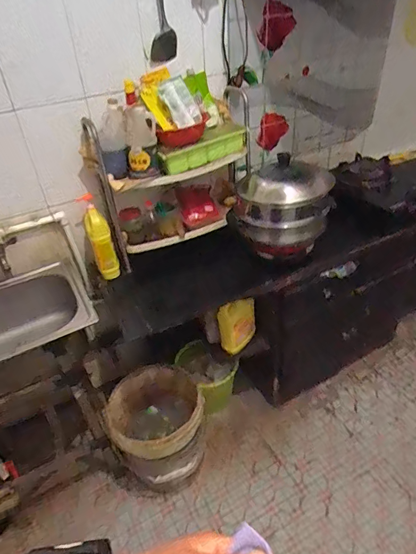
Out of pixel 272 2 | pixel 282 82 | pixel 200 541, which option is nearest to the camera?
pixel 200 541

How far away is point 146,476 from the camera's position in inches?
45.36

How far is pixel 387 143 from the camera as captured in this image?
66.77 inches

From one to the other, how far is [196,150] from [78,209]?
0.376 meters

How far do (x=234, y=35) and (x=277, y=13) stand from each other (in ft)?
0.547

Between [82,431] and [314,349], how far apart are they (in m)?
0.940

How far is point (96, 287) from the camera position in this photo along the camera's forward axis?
1.231m

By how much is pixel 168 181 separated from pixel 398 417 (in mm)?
1158

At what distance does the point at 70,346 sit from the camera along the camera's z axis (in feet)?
3.237

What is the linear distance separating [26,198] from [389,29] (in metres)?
1.428

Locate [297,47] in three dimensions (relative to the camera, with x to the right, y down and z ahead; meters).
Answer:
(0.299, -0.765, 1.286)

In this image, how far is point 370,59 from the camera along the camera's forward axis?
1.463 m

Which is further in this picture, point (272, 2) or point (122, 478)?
point (122, 478)

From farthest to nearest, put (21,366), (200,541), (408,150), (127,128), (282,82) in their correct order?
1. (408,150)
2. (282,82)
3. (127,128)
4. (21,366)
5. (200,541)

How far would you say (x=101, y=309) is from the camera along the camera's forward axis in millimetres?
1302

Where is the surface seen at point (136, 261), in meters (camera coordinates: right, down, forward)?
(-0.218, -0.046, 1.176)

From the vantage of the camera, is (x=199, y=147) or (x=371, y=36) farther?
(x=371, y=36)

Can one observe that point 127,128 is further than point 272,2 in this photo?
No

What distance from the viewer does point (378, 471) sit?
1246 millimetres

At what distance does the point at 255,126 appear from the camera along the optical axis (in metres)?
1.278

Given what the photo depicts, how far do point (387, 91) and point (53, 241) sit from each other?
4.641 ft

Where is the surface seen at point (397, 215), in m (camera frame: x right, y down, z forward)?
(0.594, -0.194, 1.209)

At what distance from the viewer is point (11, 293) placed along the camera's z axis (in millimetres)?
1102
